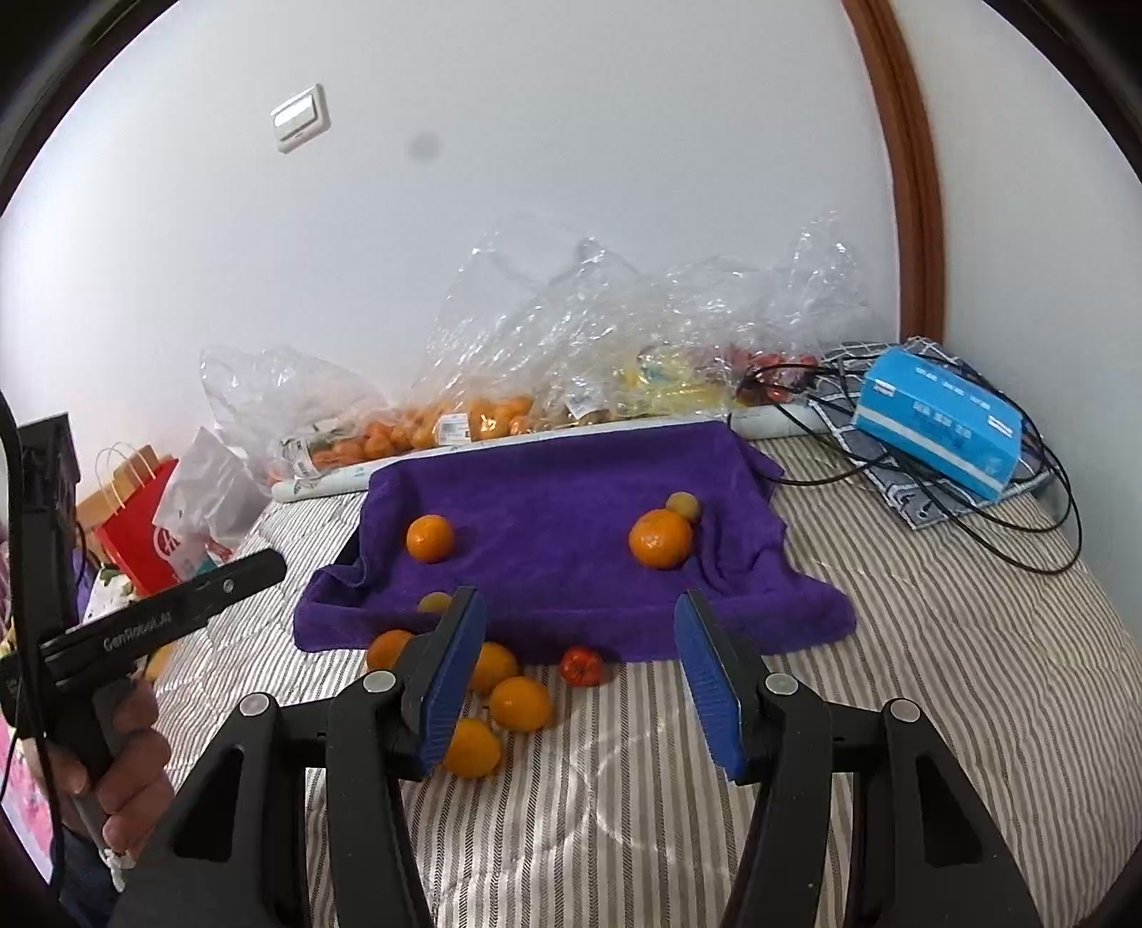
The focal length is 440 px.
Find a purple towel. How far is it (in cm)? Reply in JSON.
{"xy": [572, 515], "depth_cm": 36.6}
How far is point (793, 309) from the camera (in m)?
0.431
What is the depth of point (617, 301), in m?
0.448
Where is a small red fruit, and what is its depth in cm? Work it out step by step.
Location: (580, 664)
Edges: (559, 664), (602, 668)
Size in pixels = sqrt((602 - 559)^2 + (668 - 664)^2) = 43 px
True size: about 2.4 cm
Depth = focal length * true size / size in pixels = 440 * 2.4 / 43 = 24.6 cm
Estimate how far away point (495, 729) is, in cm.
22.2
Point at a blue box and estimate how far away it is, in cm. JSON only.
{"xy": [936, 422], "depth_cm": 26.4}
